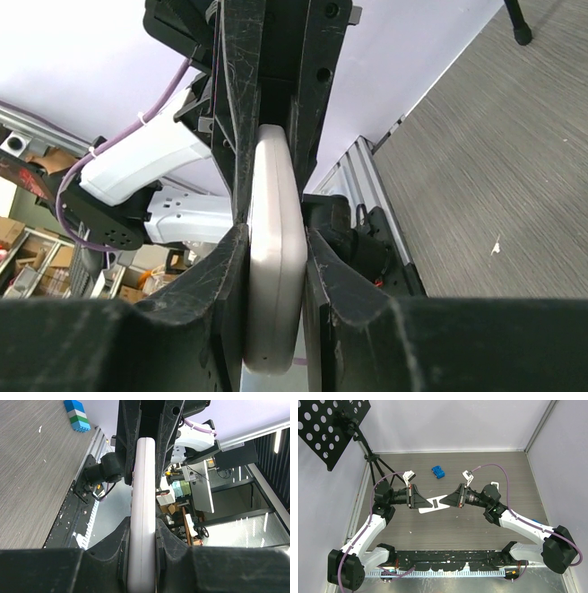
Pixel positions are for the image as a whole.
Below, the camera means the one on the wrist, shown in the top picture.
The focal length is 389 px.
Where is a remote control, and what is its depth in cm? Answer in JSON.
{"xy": [273, 188], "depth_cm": 13.8}
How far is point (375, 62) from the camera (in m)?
0.69
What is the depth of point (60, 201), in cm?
45.2
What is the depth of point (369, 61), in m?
0.69
